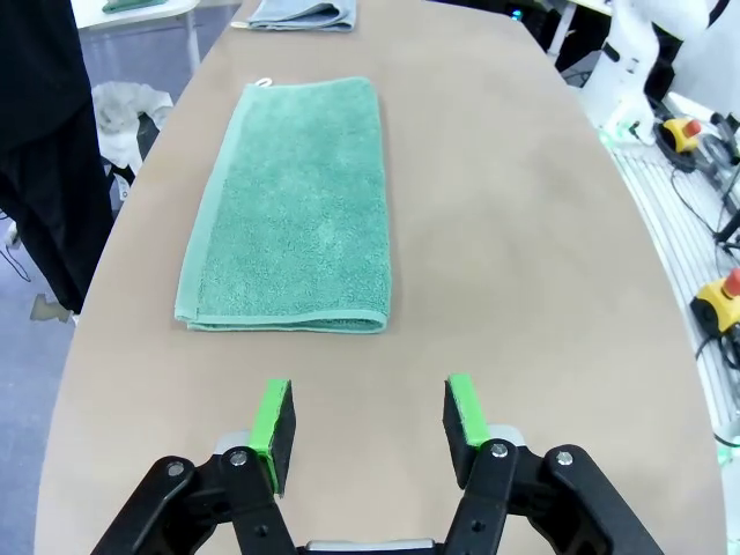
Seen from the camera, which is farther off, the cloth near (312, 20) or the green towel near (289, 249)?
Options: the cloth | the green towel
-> the cloth
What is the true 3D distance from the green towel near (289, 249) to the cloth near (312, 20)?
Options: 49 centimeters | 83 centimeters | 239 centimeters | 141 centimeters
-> 49 centimeters
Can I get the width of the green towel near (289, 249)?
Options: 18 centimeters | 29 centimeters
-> 18 centimeters
